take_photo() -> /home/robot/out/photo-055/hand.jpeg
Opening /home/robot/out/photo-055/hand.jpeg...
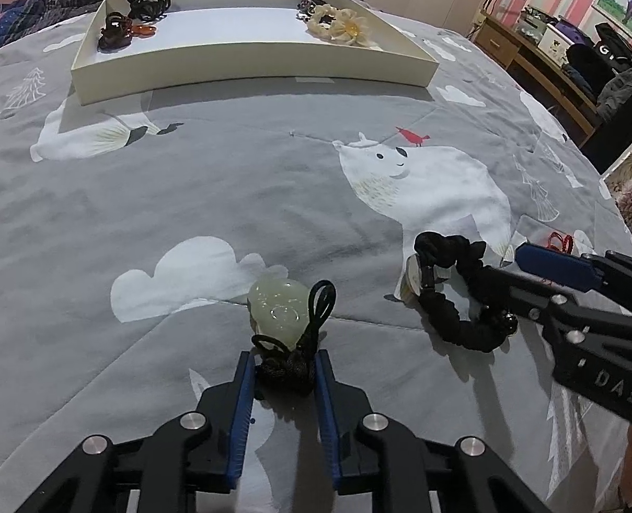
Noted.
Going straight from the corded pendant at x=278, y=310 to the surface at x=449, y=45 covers 0.557 m.
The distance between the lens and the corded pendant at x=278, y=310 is 0.136 m.
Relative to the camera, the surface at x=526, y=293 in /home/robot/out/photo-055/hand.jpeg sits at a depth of 0.127 m.
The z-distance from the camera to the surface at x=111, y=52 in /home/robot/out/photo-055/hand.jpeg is 0.222 m.
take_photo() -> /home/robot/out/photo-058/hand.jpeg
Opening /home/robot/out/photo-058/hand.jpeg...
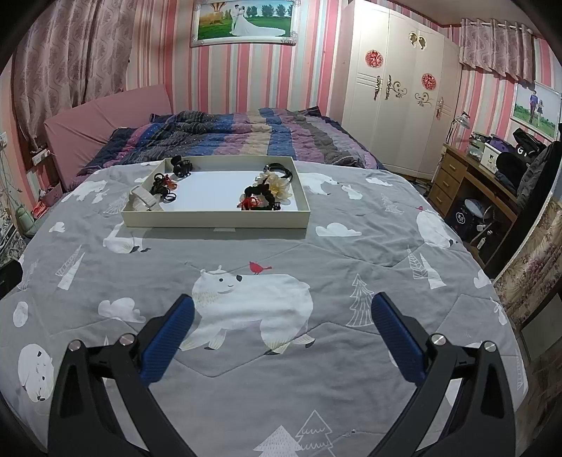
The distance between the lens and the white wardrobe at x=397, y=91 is 1.818 m.
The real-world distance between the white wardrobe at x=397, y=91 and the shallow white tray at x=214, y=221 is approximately 2.588 m.
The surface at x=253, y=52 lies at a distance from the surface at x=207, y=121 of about 1.420 m.
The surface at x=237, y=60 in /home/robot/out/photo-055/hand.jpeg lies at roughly 0.209 m from the camera.
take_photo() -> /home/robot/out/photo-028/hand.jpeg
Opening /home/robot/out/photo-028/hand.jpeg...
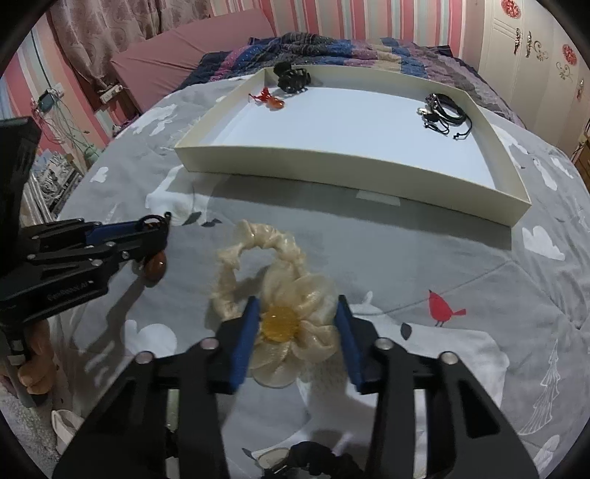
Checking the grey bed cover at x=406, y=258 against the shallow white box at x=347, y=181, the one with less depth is the grey bed cover.
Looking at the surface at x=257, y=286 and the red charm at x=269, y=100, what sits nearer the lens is the surface at x=257, y=286.
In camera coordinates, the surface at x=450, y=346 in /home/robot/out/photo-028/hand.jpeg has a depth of 0.103 m.
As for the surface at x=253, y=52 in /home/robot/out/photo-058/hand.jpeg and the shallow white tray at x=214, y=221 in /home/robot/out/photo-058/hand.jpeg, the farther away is the surface at x=253, y=52 in /home/robot/out/photo-058/hand.jpeg.
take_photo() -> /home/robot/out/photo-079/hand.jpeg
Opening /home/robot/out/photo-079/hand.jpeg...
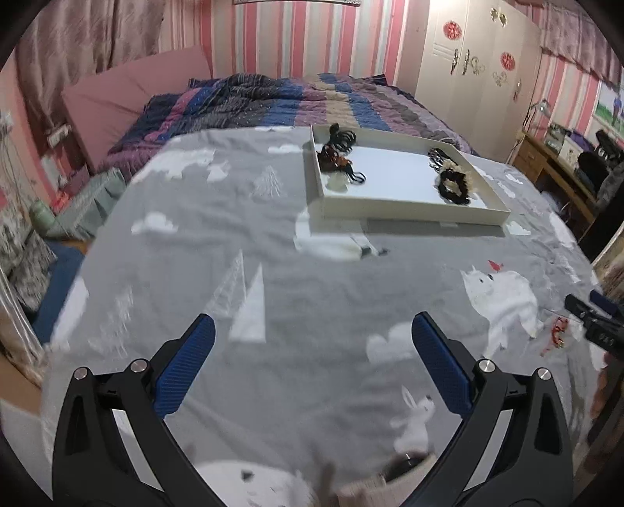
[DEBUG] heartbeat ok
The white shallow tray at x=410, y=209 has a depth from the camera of 0.292 m.
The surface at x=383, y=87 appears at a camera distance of 1.942 m.
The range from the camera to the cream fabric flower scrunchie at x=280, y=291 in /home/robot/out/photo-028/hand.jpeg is 0.111 m.
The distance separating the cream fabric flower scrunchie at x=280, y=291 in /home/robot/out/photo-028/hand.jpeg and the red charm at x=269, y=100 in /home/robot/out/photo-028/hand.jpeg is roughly 0.268 m.
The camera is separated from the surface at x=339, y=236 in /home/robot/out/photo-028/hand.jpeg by 0.153 m.
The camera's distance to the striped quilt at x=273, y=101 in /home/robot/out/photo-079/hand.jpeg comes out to 1.309 m.
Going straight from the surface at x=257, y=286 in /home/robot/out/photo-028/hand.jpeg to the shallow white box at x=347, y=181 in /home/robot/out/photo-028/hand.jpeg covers 0.101 m.
